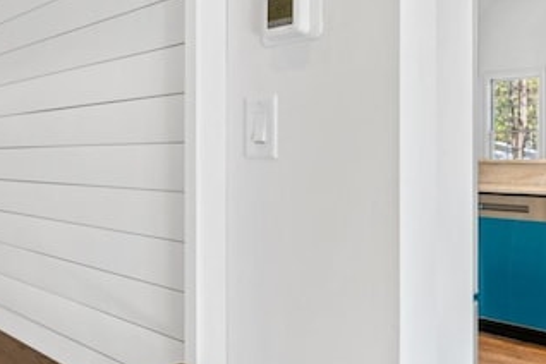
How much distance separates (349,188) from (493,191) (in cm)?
313

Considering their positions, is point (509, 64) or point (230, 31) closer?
point (230, 31)

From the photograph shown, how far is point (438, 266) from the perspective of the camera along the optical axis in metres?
1.42

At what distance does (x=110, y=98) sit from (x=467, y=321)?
100 centimetres

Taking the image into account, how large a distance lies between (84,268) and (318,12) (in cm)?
104

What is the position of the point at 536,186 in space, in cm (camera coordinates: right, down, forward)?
(161, 1, 426)

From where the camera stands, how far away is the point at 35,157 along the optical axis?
194cm

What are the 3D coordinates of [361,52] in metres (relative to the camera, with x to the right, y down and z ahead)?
(0.14, -0.21, 1.05)

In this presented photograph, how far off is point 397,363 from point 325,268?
184mm

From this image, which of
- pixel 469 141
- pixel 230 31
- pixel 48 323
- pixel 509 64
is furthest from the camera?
pixel 509 64

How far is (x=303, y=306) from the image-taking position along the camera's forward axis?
1.14 m

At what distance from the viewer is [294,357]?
116 centimetres

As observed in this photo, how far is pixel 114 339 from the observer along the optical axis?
1.63 metres

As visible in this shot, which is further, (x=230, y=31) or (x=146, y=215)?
(x=146, y=215)

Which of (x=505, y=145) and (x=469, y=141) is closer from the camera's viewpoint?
(x=469, y=141)

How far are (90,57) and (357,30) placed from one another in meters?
0.90

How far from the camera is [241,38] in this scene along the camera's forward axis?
1218 mm

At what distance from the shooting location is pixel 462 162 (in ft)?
4.78

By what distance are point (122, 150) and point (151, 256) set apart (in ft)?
0.95

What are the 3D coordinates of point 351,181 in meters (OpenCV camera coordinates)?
(0.12, 0.00, 1.08)

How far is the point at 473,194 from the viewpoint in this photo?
1505 mm

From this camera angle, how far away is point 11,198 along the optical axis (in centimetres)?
209

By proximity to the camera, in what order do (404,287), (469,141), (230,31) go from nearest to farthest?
1. (404,287)
2. (230,31)
3. (469,141)
